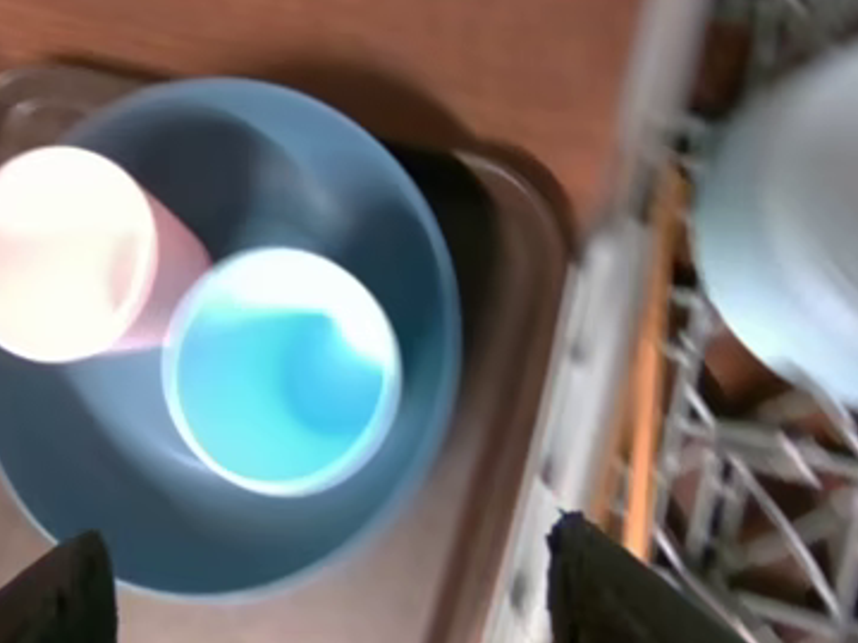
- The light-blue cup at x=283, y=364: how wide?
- Something like 7.9 cm.
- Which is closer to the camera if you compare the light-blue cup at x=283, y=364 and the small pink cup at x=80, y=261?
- The small pink cup is closer to the camera.
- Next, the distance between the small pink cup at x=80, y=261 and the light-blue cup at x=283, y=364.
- ~9.2 cm
